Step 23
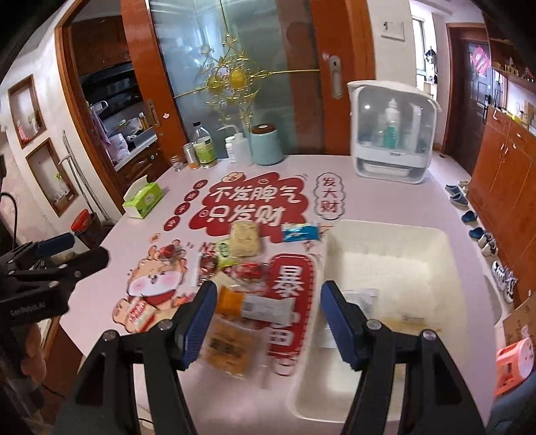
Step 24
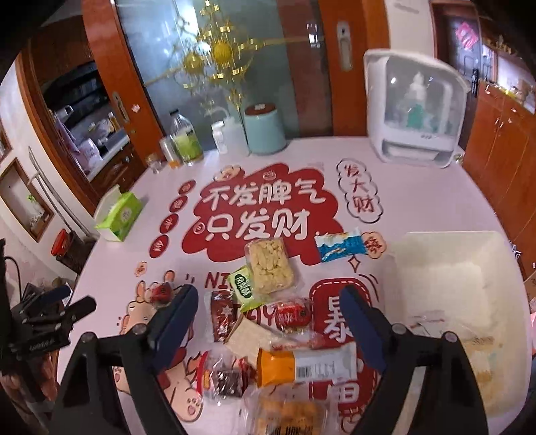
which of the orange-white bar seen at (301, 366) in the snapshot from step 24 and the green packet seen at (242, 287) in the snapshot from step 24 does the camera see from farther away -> the green packet
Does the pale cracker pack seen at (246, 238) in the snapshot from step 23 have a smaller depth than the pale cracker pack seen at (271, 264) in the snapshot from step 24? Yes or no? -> no
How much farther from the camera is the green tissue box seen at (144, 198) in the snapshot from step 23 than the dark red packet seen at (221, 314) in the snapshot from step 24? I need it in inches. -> 12.7 in
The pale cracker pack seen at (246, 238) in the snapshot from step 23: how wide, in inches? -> 2.6 in
